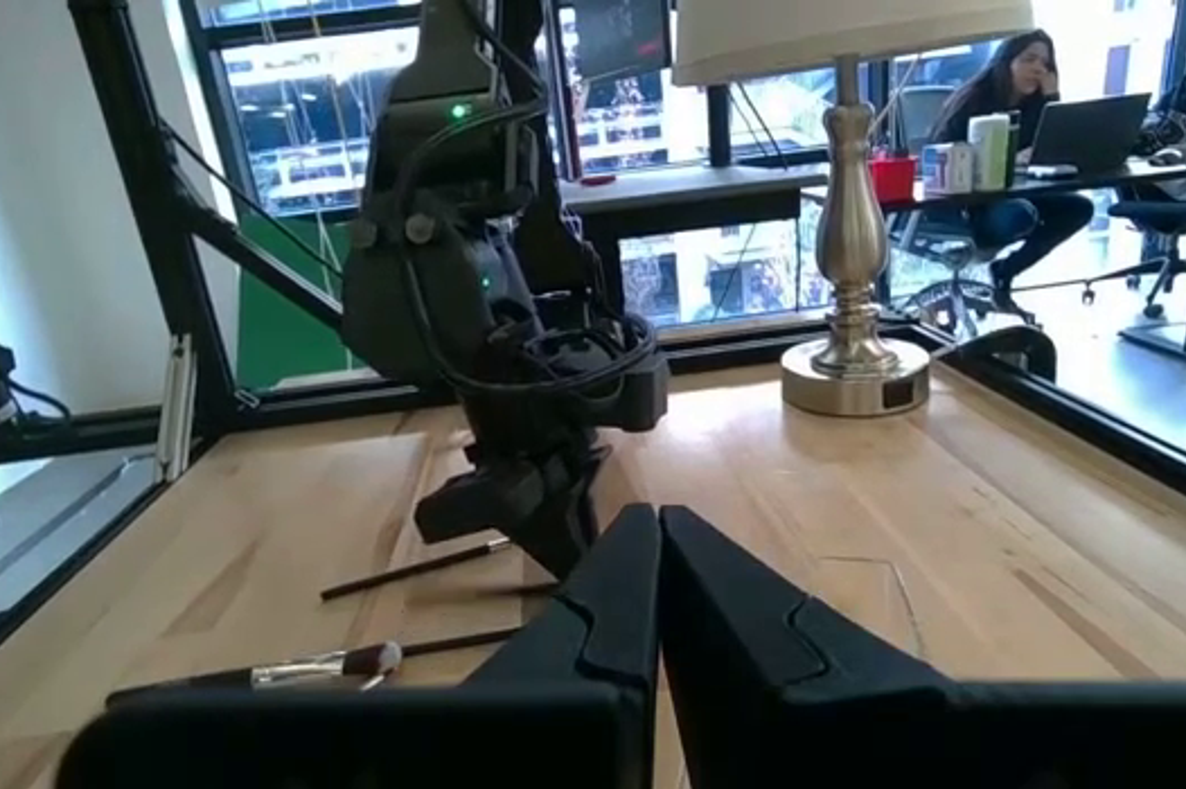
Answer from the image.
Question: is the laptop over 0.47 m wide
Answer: No

